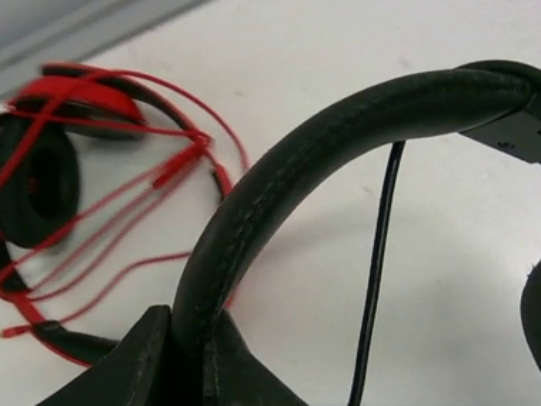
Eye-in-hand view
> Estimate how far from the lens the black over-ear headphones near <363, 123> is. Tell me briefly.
Roughly 4.9 inches.
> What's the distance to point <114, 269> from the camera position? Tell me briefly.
Close to 14.9 inches.
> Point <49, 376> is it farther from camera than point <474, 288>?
Yes.
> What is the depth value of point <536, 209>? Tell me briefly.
Around 12.9 inches.
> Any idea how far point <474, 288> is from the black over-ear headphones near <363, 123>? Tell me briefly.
It comes to 9.1 inches.
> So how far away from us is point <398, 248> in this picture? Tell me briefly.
It's roughly 13.4 inches from the lens.
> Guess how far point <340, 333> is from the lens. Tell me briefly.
The depth is 13.3 inches.
